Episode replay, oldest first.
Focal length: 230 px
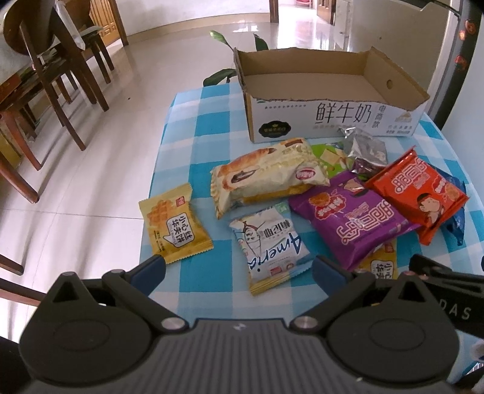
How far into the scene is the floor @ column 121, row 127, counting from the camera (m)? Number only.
0.874
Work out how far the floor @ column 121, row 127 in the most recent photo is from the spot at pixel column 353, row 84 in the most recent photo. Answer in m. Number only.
0.920
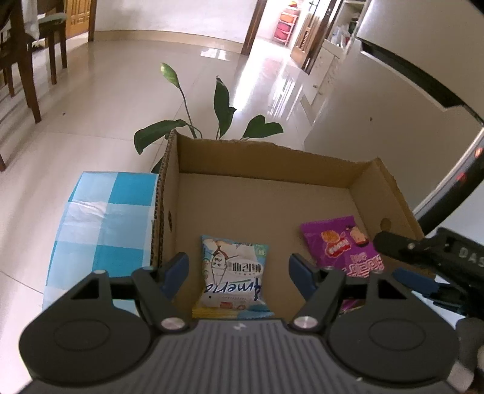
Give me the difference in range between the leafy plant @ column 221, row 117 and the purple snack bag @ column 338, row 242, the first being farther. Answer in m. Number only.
0.311
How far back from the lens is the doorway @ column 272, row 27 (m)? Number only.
3.051
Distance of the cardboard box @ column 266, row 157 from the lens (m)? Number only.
0.266
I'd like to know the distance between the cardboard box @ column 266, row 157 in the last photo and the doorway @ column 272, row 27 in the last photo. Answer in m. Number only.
4.149
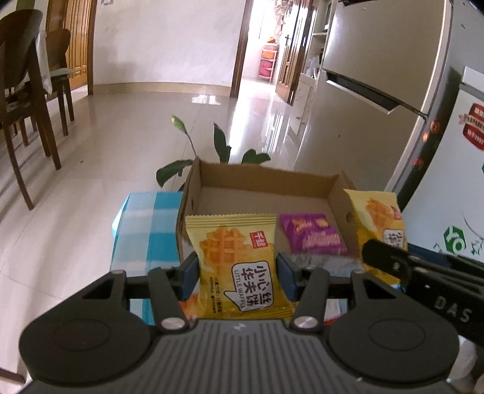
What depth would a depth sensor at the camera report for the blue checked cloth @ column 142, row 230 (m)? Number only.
0.343
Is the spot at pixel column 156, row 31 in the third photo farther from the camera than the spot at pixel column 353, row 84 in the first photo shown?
yes
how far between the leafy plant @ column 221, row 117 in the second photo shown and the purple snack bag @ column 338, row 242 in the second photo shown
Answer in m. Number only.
0.437
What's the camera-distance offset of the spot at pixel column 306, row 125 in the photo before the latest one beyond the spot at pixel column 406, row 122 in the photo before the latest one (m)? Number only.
0.793
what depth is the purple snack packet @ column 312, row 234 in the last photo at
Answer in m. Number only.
0.330
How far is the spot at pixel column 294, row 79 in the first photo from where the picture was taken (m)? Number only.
0.370
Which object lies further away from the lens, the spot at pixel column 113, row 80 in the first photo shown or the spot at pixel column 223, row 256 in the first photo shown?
spot at pixel column 113, row 80 in the first photo shown
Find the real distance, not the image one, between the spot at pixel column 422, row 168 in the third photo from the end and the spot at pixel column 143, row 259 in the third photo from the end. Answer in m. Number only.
0.333
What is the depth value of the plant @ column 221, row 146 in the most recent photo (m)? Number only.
0.719
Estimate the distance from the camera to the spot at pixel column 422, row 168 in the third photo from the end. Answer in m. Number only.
0.189
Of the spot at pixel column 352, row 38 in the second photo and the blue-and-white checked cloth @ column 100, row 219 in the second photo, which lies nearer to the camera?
blue-and-white checked cloth @ column 100, row 219 in the second photo
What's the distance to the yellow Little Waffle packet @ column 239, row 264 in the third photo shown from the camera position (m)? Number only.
0.140
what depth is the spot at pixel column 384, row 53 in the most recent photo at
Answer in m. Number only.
0.417
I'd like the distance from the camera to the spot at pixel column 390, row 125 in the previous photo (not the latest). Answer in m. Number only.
0.427
